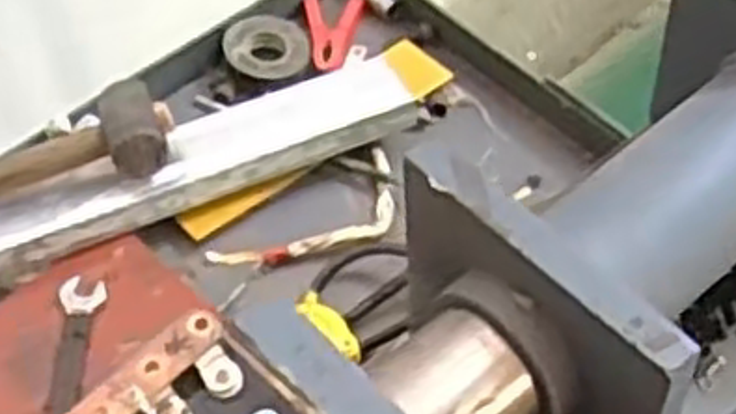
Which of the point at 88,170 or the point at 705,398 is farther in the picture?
the point at 88,170

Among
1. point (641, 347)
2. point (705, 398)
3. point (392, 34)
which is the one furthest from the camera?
point (392, 34)

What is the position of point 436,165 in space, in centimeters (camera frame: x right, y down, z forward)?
(3.9, -2.3, 67.9)

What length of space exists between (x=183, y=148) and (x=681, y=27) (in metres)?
0.429

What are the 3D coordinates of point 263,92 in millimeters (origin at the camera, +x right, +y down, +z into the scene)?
(-92, -101, 1086)

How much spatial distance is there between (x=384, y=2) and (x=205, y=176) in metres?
0.268

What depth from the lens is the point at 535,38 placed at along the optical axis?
2.005 metres

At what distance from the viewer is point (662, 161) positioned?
72.0 cm

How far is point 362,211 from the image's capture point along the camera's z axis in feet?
3.372

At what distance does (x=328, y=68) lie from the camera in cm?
109.1

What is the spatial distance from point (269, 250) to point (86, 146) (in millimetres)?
169

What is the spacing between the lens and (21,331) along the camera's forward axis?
36.95 inches

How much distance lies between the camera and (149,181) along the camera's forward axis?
3.245 ft

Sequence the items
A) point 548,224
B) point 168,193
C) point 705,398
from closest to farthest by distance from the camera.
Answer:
1. point 548,224
2. point 705,398
3. point 168,193

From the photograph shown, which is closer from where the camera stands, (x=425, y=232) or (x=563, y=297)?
(x=563, y=297)

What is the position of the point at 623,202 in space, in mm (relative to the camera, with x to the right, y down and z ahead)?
(148, -3, 695)

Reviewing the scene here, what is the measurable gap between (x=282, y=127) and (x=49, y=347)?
262mm

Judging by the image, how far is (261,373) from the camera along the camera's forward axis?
57.0 centimetres

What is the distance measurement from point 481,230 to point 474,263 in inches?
1.14

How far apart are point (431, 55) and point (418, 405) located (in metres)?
0.517

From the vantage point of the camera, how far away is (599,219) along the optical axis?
2.239 ft

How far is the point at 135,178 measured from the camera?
3.189 feet

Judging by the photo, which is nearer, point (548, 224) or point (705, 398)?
point (548, 224)
